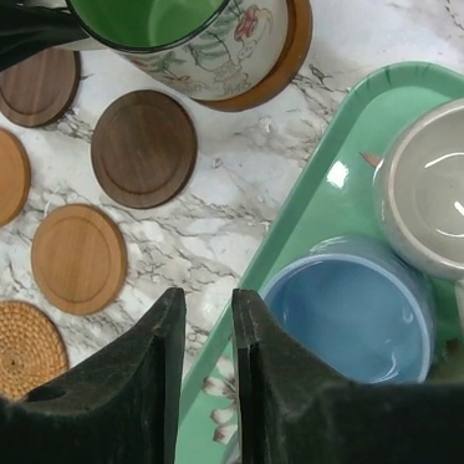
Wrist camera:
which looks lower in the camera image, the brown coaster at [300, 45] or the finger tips the finger tips
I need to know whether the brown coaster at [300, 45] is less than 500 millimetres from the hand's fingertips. yes
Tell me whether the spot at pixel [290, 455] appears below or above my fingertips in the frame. below
